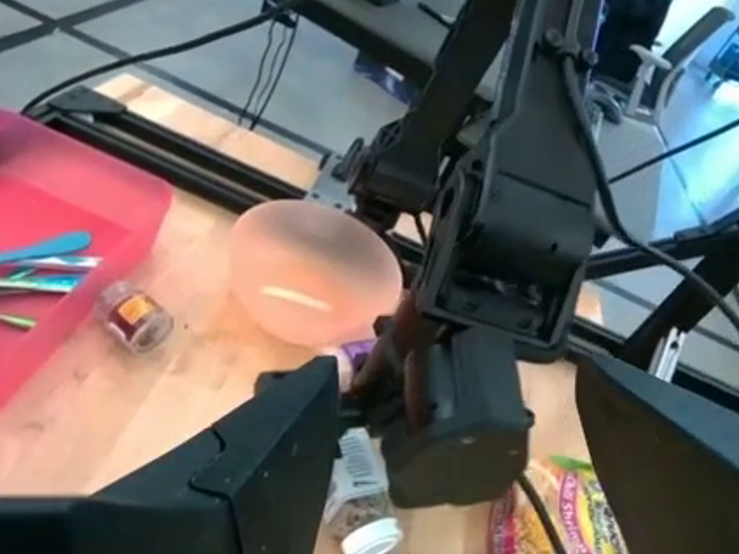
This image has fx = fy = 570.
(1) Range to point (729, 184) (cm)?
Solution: about 408.4 cm
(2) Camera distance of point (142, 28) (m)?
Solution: about 2.679 m
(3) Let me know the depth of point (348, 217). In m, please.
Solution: about 0.613 m
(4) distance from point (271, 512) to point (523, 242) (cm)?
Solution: about 21.8 cm
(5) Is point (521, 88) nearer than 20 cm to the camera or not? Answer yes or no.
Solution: no
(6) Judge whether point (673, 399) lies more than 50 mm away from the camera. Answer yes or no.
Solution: yes
